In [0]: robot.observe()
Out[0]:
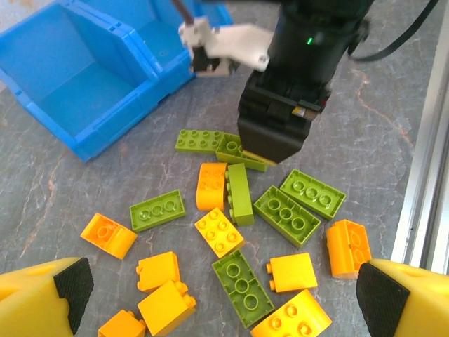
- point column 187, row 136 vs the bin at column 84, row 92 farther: the bin at column 84, row 92
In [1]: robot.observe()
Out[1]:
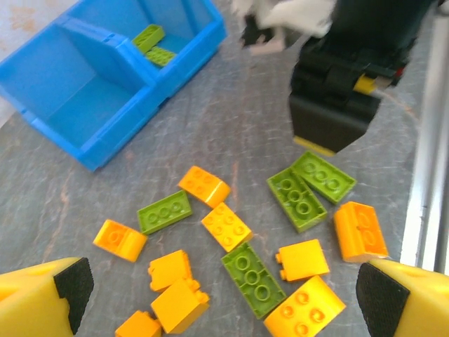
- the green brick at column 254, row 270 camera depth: 26.9 centimeters
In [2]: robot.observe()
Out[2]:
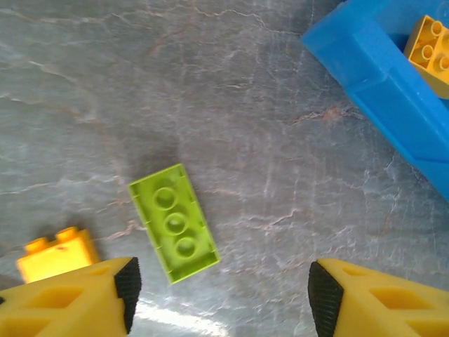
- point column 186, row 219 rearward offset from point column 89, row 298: 9.6 centimeters
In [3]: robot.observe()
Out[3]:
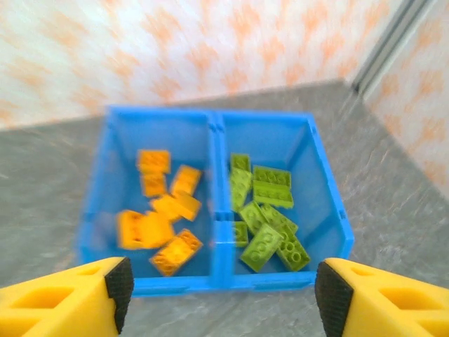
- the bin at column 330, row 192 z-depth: 35.0 centimeters
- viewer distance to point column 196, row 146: 45.4 centimeters
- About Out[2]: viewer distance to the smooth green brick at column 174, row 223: 16.1 centimeters
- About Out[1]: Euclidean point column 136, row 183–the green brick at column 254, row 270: 20.2 centimeters
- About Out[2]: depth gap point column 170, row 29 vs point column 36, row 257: 2.1 centimeters
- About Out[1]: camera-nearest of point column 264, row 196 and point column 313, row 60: point column 313, row 60
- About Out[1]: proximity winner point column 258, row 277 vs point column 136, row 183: point column 258, row 277
